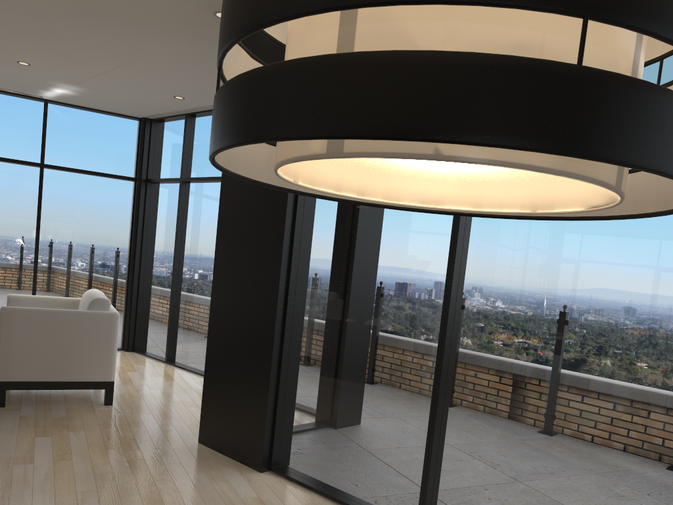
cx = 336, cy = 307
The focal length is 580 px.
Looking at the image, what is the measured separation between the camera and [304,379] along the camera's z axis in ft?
11.3

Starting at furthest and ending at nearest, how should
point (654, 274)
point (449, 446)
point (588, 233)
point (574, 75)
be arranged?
1. point (449, 446)
2. point (588, 233)
3. point (654, 274)
4. point (574, 75)

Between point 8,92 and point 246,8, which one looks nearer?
point 246,8

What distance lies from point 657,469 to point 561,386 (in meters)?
0.46

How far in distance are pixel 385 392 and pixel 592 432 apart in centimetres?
105

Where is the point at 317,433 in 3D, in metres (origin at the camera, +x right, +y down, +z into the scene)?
(-0.11, 0.73, 3.38)

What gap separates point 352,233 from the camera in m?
3.22

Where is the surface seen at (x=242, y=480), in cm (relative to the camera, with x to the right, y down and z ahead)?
(-55, 101, 338)

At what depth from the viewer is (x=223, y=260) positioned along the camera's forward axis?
3.79m

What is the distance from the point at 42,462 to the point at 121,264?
12.8 feet

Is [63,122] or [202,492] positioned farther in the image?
[63,122]

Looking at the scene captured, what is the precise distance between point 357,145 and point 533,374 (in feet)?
7.29

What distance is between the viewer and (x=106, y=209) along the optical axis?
6.73 meters

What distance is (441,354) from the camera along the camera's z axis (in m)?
2.77

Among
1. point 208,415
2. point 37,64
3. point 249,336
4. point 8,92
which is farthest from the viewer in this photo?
point 8,92

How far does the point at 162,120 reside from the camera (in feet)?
21.8

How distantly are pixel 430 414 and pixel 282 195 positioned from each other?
1538 mm

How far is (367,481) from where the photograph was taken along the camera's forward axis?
3130mm

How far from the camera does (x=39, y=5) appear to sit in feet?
12.1

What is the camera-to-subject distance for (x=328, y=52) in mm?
539

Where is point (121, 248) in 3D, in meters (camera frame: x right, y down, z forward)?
(-2.54, -0.71, 6.85)

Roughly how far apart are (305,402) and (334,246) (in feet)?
3.08

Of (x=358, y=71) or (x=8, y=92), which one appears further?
(x=8, y=92)
